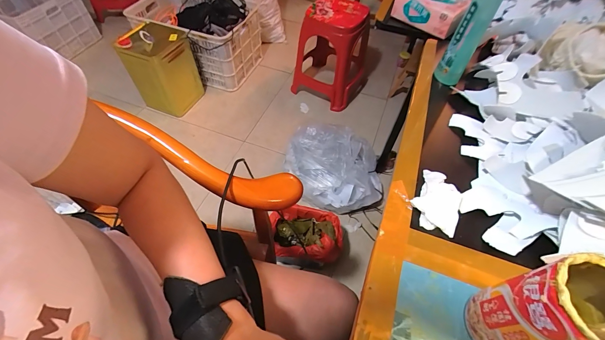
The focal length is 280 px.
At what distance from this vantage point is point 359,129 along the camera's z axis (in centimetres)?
148.0

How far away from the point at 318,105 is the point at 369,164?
505 millimetres

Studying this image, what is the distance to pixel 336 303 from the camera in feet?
1.41

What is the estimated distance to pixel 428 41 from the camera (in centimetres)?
51.9

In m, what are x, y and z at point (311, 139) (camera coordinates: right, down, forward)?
(0.039, -0.125, 1.147)

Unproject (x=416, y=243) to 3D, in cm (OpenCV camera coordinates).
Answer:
(13.0, 8.4, 31.5)

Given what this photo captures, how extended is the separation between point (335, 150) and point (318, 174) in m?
0.12

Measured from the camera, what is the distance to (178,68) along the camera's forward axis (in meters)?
1.23

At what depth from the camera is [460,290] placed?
0.933 ft

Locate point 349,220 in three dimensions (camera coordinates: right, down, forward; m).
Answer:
(0.194, 0.208, 1.134)

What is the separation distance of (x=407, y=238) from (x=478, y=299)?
8.6 cm

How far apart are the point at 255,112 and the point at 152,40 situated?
55.6 cm

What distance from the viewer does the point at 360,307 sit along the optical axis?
0.908 feet

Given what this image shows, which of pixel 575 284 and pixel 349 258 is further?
pixel 349 258

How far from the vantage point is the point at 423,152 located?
400 millimetres

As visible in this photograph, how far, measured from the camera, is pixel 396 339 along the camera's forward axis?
25.8cm

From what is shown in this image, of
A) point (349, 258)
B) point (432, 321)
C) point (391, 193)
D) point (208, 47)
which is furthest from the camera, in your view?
point (208, 47)

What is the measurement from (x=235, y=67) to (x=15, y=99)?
1.38m

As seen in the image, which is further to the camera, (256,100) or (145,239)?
(256,100)

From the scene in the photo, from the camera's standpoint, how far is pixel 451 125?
409mm

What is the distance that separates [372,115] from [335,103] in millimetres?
213

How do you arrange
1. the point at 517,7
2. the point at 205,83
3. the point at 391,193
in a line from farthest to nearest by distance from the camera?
the point at 205,83
the point at 517,7
the point at 391,193

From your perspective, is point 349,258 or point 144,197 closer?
point 144,197
